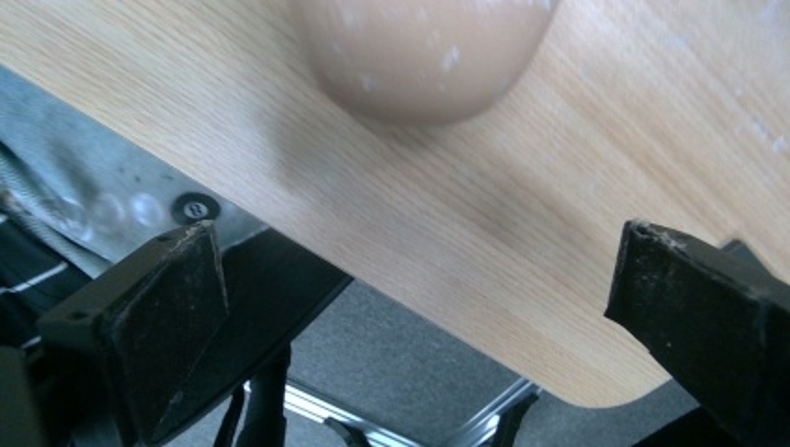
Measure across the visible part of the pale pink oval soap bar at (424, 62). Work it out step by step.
Real size ≈ 4.6 cm
Edge pixels: (310, 62), (528, 62)
Apparent size = 528 - 310 = 218 px
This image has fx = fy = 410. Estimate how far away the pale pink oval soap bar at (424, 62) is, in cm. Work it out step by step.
Distance from the camera = focal length × real size / apparent size = 410 × 4.6 / 218 = 8.7 cm
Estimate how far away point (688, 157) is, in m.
0.116
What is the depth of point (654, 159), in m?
0.116
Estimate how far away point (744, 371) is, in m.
0.062
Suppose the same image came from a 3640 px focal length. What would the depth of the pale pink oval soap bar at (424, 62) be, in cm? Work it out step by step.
Distance from the camera = focal length × real size / apparent size = 3640 × 4.6 / 218 = 76.8 cm
